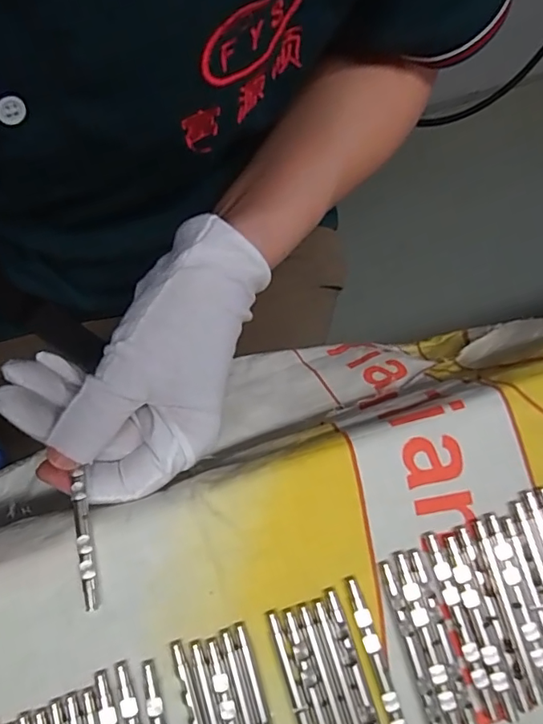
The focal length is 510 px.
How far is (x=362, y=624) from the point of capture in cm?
19.4

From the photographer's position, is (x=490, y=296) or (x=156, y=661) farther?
(x=490, y=296)

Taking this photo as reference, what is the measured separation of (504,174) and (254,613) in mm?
1695

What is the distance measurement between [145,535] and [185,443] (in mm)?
40

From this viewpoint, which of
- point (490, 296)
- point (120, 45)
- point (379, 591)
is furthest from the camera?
point (490, 296)

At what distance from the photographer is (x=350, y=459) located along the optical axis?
0.699 ft

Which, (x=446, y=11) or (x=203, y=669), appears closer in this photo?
(x=203, y=669)

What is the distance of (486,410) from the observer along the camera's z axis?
22.6cm

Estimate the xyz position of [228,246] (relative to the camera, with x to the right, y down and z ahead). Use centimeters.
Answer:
(-1.8, -4.8, 21.5)

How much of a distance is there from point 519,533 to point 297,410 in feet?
0.436

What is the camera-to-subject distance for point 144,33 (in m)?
0.174

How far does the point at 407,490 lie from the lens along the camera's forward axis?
0.212 m

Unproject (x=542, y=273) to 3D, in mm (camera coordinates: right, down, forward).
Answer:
(759, -245, 1515)

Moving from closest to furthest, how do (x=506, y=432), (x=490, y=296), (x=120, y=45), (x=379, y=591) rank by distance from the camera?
(x=120, y=45)
(x=379, y=591)
(x=506, y=432)
(x=490, y=296)

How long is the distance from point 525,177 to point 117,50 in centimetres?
165.2

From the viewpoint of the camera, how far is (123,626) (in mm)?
186

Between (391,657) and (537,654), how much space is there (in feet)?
0.183

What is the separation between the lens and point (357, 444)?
0.216 m

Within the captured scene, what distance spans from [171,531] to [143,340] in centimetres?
7.7

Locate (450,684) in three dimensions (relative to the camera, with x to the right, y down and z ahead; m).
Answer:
(0.067, 0.122, 0.190)

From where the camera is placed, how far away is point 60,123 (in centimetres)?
19.4

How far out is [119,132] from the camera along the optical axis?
0.680 feet

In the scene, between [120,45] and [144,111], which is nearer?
[120,45]
